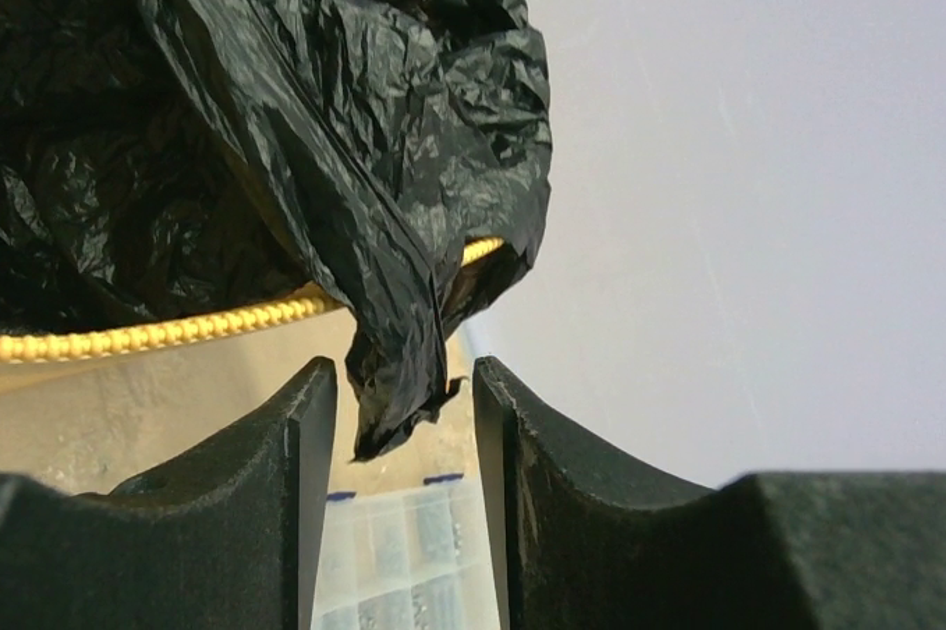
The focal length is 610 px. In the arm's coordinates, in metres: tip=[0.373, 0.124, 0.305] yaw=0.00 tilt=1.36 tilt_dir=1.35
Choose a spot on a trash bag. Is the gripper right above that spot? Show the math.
Trash bag: pixel (135, 141)
Going straight down, the gripper lands at: (403, 411)
Offset right in the image ≈ -0.063 m
Offset up in the image ≈ 0.073 m
Image right, in the arm's axes = (cos(yaw), sin(yaw)) = (cos(0.00), sin(0.00)) = (1.000, 0.000)
Image up, in the arm's axes = (-sin(yaw), cos(yaw)) = (0.000, 1.000)
Move = offset right · image right + offset up · image up = -0.063 · (1.000, 0.000) + 0.073 · (0.000, 1.000) = (-0.063, 0.073) m
Target = tip + move = (0.373, 0.124) + (-0.063, 0.073) = (0.310, 0.197) m
Length of the move = √((-0.063)² + 0.073²) = 0.096 m
Lined up (within 0.02 m)? 0.096 ≥ 0.02, so no
